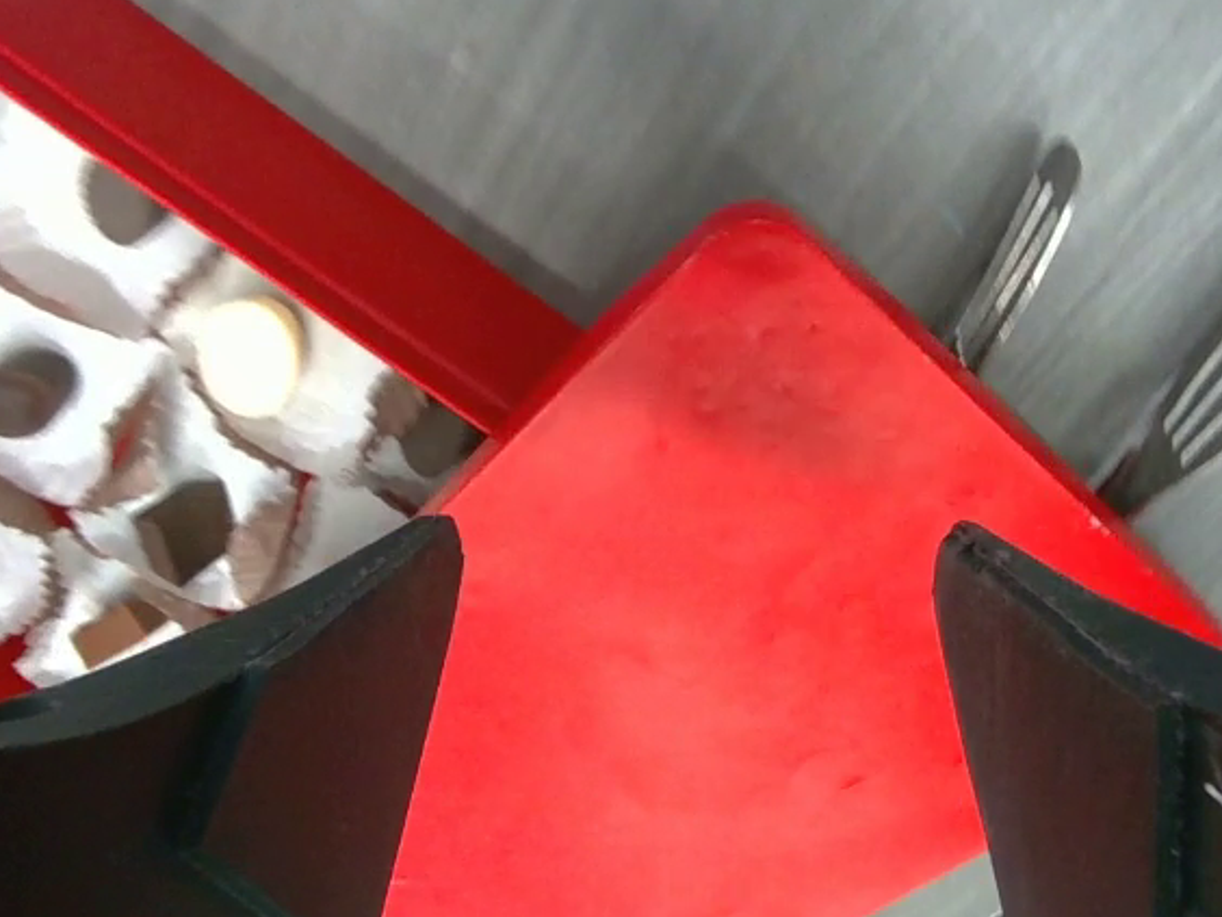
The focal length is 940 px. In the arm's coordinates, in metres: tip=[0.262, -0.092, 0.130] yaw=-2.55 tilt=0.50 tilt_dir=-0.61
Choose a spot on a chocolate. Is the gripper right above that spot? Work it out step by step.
Chocolate: pixel (20, 393)
Spot straight below the gripper: (739, 422)
Gap right in the picture ~ -0.236 m
Gap up in the picture ~ -0.030 m (measured in the arm's xy plane; from this camera angle, the point appears above the landing spot)
Picture right, in the arm's axes = (cos(yaw), sin(yaw)) = (cos(-2.55), sin(-2.55)) = (-0.830, -0.558)
Picture up, in the arm's axes = (-sin(yaw), cos(yaw)) = (0.558, -0.830)
Move = gap right * picture right + gap up * picture up = -0.236 * (-0.830, -0.558) + (-0.030) * (0.558, -0.830) = (0.179, 0.157) m
Goal = tip + move = (0.262, -0.092) + (0.179, 0.157) = (0.441, 0.065) m
Distance to move = sqrt(0.179**2 + 0.157**2) = 0.238 m
Lined up (within 0.02 m)? 0.238 >= 0.02, so no
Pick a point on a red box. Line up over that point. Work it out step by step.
Red box: pixel (53, 37)
Spot straight below the gripper: (739, 422)
Gap right in the picture ~ -0.169 m
Gap up in the picture ~ 0.073 m
Picture right, in the arm's axes = (cos(yaw), sin(yaw)) = (cos(-2.55), sin(-2.55)) = (-0.830, -0.558)
Picture up, in the arm's axes = (-sin(yaw), cos(yaw)) = (0.558, -0.830)
Move = gap right * picture right + gap up * picture up = -0.169 * (-0.830, -0.558) + 0.073 * (0.558, -0.830) = (0.181, 0.034) m
Goal = tip + move = (0.262, -0.092) + (0.181, 0.034) = (0.443, -0.058) m
Distance to move = sqrt(0.181**2 + 0.034**2) = 0.184 m
Lined up to begin with (within 0.02 m)? 0.184 >= 0.02, so no
